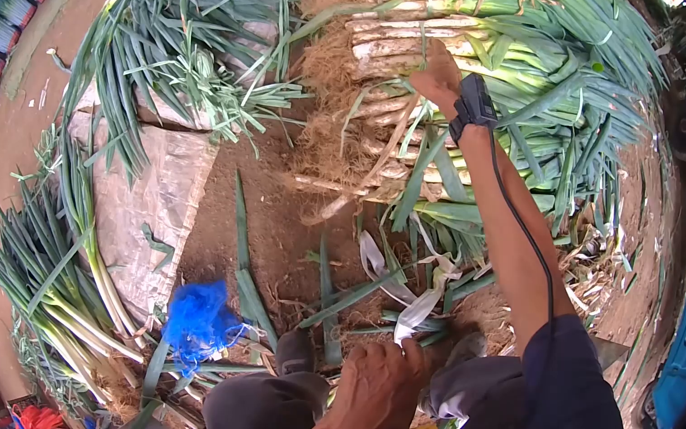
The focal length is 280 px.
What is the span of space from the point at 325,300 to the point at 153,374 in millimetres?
566

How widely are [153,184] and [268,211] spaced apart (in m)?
0.368

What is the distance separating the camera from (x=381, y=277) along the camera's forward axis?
66.3 cm

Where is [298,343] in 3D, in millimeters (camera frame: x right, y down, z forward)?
(-101, 314, 620)

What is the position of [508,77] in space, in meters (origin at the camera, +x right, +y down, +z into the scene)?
(0.330, -0.254, 0.422)

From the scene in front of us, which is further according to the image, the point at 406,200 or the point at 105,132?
the point at 105,132

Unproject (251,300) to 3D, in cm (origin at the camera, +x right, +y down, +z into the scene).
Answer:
(-21.9, 21.5, 63.6)

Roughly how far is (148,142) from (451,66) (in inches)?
31.92

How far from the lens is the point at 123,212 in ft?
2.129

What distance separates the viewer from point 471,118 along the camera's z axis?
0.291 meters

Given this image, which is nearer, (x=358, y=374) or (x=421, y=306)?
(x=358, y=374)

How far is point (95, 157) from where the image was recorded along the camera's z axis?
0.621 metres

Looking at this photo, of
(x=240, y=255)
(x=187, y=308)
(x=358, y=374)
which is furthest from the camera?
(x=240, y=255)

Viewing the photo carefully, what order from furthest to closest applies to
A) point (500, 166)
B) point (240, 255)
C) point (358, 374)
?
point (240, 255), point (500, 166), point (358, 374)

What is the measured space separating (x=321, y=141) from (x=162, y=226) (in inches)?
19.36

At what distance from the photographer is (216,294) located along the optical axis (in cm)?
58.5

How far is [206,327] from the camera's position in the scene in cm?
60.5

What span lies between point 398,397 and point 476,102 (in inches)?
12.42

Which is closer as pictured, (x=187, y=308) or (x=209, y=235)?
(x=187, y=308)

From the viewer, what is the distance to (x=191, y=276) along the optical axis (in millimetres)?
659

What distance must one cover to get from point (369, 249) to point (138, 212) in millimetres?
670

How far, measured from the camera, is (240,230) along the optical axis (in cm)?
66.0

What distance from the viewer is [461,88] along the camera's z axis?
0.995ft
